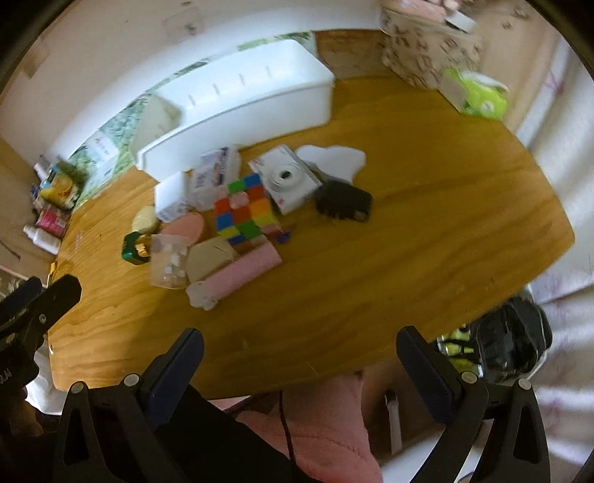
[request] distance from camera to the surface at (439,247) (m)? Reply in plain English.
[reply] The range from the camera to the surface at (439,247) is 0.227 m.
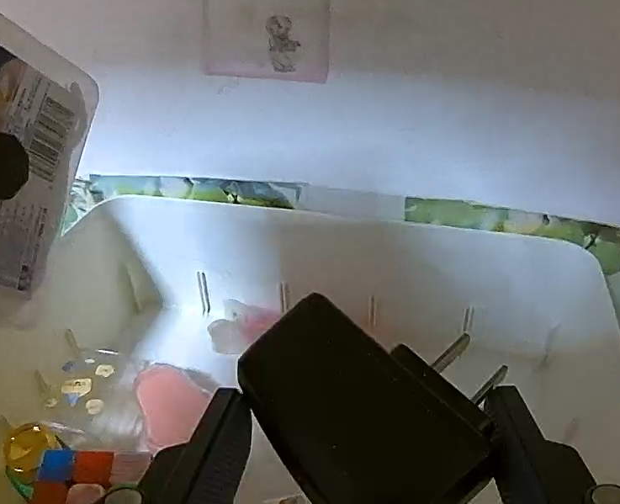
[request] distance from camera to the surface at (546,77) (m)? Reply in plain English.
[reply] The range from the camera to the surface at (546,77) is 0.229 m.
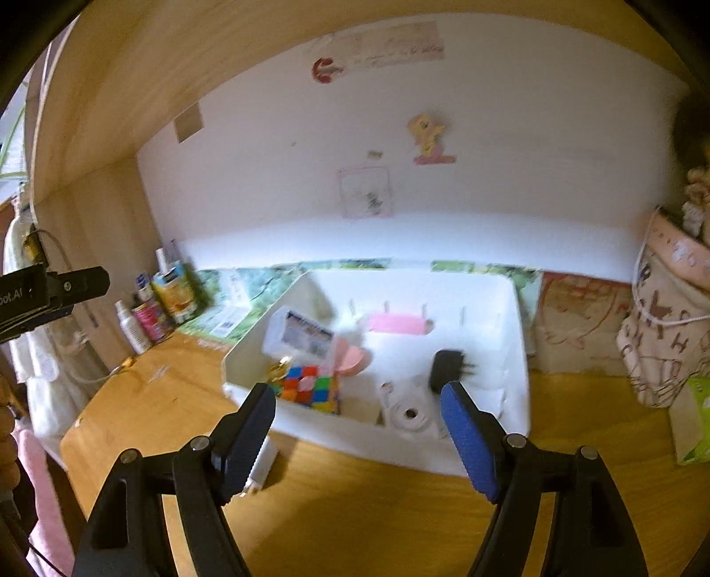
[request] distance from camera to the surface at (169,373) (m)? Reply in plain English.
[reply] The range from the camera to the surface at (169,373) is 0.419 m.
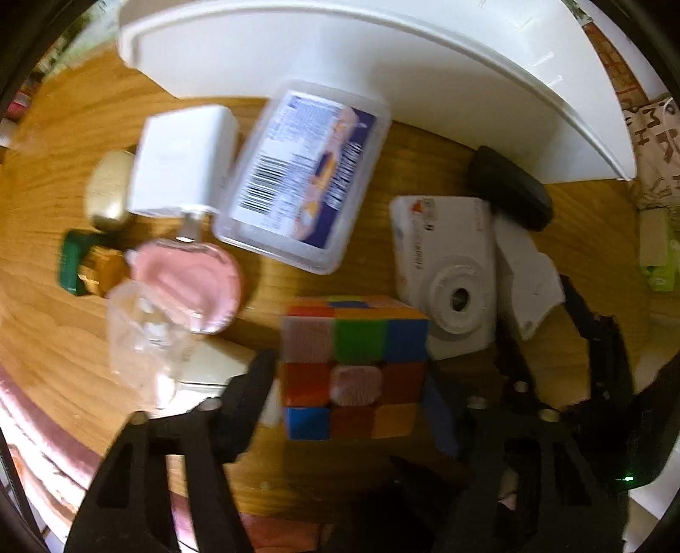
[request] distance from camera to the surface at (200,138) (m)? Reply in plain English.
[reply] The range from the camera to the surface at (200,138) is 0.101 m.
